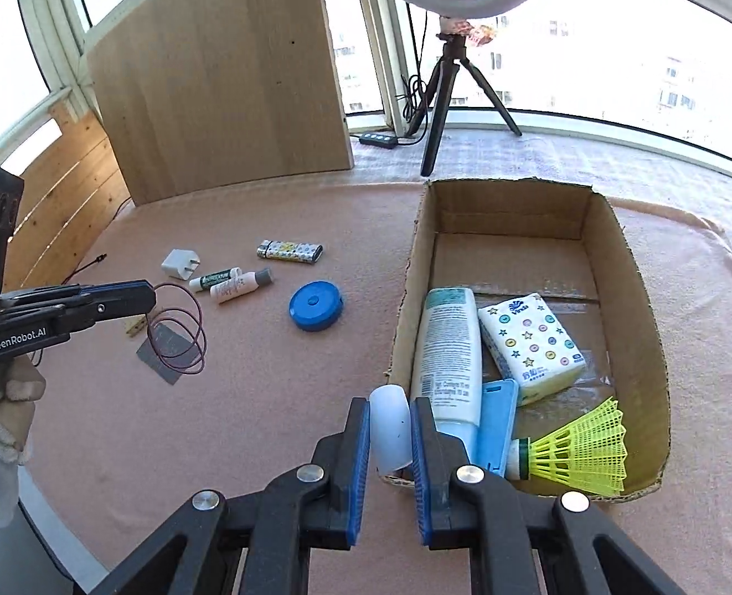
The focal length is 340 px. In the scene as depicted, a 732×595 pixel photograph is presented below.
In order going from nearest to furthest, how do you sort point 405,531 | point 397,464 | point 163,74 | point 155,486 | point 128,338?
1. point 397,464
2. point 405,531
3. point 155,486
4. point 128,338
5. point 163,74

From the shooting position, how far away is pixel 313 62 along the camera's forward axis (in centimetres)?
37.7

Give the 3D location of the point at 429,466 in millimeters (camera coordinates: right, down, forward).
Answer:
(16, 42, 77)

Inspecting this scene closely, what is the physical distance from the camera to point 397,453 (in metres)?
0.108

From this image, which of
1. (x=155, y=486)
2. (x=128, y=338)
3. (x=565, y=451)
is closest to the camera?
(x=565, y=451)

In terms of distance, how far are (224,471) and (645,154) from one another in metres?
0.705

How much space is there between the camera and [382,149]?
1.645ft

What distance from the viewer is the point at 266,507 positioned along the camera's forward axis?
0.062 meters

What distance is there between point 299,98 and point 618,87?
512mm

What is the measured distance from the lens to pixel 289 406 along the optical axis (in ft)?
0.859

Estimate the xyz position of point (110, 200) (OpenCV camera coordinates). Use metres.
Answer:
(-0.634, -0.250, 0.647)

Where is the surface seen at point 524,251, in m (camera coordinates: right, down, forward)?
(0.150, -0.046, 0.300)

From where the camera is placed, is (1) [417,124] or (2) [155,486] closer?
(2) [155,486]

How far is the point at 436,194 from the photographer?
30.8 centimetres

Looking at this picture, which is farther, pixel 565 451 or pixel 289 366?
pixel 289 366

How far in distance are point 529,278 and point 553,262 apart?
3.4cm

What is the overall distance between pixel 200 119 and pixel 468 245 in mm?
481

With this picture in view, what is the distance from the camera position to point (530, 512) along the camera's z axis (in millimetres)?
60

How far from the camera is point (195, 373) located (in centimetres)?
30.6

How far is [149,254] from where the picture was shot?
1.579 ft

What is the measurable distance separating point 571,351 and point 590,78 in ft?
1.621

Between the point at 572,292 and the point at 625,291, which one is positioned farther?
the point at 572,292

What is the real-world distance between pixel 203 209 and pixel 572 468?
1.942 ft
